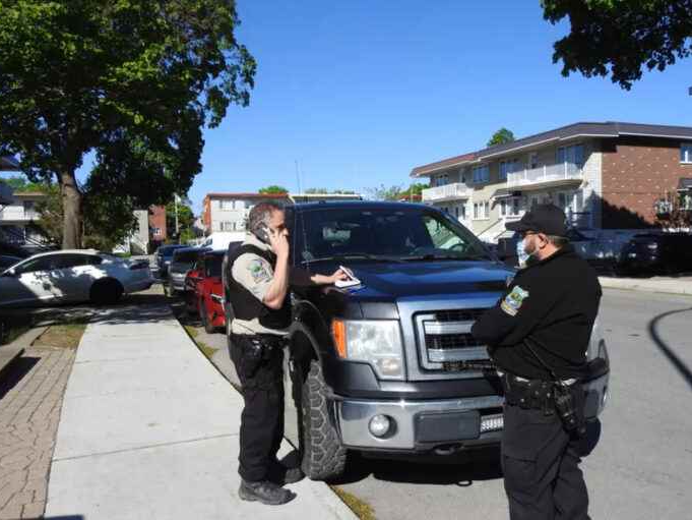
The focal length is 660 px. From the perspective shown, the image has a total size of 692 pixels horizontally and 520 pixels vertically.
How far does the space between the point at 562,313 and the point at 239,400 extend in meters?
4.25

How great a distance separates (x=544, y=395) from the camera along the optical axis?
2.90m

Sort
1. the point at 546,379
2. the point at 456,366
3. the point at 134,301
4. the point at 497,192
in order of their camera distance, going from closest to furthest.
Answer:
the point at 546,379, the point at 456,366, the point at 134,301, the point at 497,192

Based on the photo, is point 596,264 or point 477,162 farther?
point 477,162

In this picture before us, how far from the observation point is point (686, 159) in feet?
130

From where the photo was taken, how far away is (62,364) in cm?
886

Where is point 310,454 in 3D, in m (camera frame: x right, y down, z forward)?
(-0.23, 1.24, 4.22)

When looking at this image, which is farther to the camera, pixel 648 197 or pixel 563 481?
pixel 648 197

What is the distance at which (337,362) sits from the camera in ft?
12.7

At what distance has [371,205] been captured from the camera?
5.61m

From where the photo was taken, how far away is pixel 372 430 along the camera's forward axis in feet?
12.2

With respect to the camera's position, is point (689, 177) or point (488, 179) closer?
point (689, 177)

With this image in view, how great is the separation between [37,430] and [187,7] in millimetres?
19946

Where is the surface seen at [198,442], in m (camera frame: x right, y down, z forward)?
(-1.15, 1.43, 5.19)

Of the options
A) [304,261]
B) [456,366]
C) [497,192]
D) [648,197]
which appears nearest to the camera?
[456,366]

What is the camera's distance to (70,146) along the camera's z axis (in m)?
13.7

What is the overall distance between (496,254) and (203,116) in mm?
20541

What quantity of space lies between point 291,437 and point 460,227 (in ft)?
7.51

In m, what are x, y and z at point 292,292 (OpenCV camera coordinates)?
(-0.38, 0.23, 4.73)

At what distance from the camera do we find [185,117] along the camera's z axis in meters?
11.9

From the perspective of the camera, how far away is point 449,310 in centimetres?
376

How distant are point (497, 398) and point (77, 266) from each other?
15.5 meters

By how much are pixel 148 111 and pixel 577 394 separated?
31.5ft
